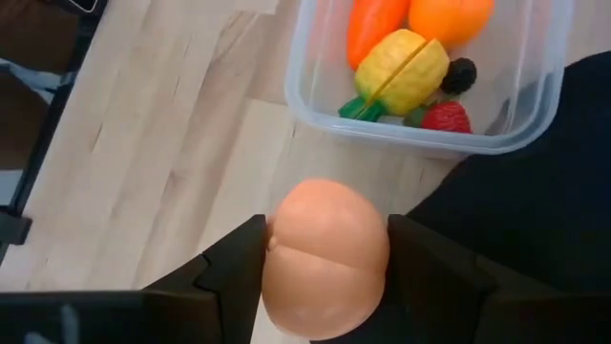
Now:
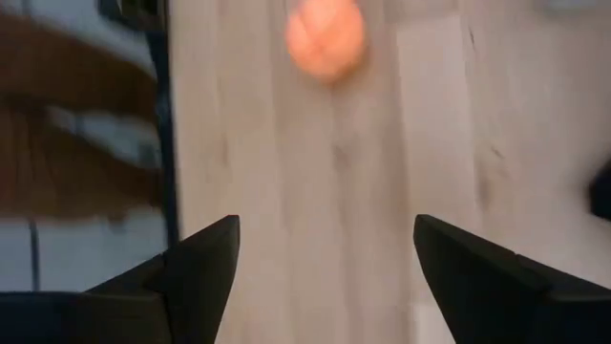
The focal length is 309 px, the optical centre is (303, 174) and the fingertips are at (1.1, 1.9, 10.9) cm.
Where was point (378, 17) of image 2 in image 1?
[239, 89]
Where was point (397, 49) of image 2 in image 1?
[245, 113]
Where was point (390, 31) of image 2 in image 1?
[246, 101]
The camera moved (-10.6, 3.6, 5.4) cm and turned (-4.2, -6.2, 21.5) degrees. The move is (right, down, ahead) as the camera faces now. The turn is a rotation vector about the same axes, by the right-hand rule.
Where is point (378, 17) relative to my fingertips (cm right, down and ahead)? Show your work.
Match in image 1: (239, 89)
Lens distortion: small
With the camera's turn undone = (239, 89) rotated by (4.2, 6.2, -21.5) degrees = (241, 90)
Parallax in x = 241 - 378 = -137 px
Pixels from centre = 241 - 303 = -62 px
Depth = (focal length * move right - pixels from centre * move ahead) / parallax = (309 * (-10.6) - (-62) * 5.4) / (-137) = (-3275.4 - (-334.8)) / (-137) = -2940.6 / (-137) = 21.5 cm
Right of the camera = (x - centre x) * depth / focal length = (378 - 303) * 21.5 / 309 = 5.2 cm
Down from the camera = (y - centre y) * depth / focal length = (17 - 174) * 21.5 / 309 = -10.9 cm
From the fingertips = (right, down, depth) - fingertips = (5.2, -10.9, 21.5) - (1.1, 1.9, 10.9) = (4.1, -12.8, 10.6) cm
Between the fingers? no
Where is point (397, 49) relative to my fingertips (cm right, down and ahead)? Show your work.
Match in image 1: (245, 113)
Lens distortion: small
With the camera's turn undone = (245, 113) rotated by (4.2, 6.2, -21.5) degrees = (255, 110)
Parallax in x = 255 - 397 = -142 px
Pixels from centre = 255 - 303 = -48 px
Depth = (focal length * move right - pixels from centre * move ahead) / parallax = (309 * (-10.6) - (-48) * 5.4) / (-142) = (-3275.4 - (-259.2)) / (-142) = -3016.2 / (-142) = 21.2 cm
Right of the camera = (x - centre x) * depth / focal length = (397 - 303) * 21.2 / 309 = 6.4 cm
Down from the camera = (y - centre y) * depth / focal length = (49 - 174) * 21.2 / 309 = -8.6 cm
From the fingertips = (right, down, depth) - fingertips = (6.4, -8.6, 21.2) - (1.1, 1.9, 10.9) = (5.3, -10.5, 10.3) cm
Between the fingers? no
